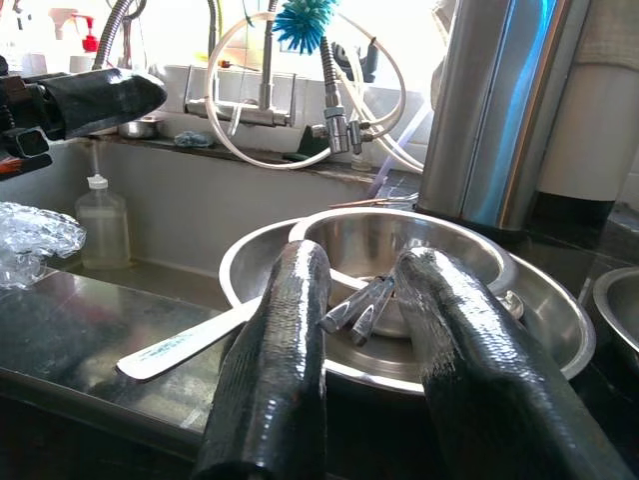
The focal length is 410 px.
**Question:** How long would a straight line from the spot at x=16, y=22 to the light-handled utensil @ x=185, y=344 be? Roughly is fine. Tell me briefly.
**Answer:** It comes to 90 cm.

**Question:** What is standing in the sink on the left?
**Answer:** It is a translucent bottle with a white top.

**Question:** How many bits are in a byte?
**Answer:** Eight bits

**Question:** In this picture, how far from the camera is the bowl @ x=400, y=241? Roughly is fine. Tell me briefly.
**Answer:** 26 cm from the camera.

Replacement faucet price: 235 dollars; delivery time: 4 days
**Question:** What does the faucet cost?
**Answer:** 235 dollars

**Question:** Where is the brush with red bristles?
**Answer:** Its bristles are blue; it's at the top.

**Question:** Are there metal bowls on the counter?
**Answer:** Yes, there are.

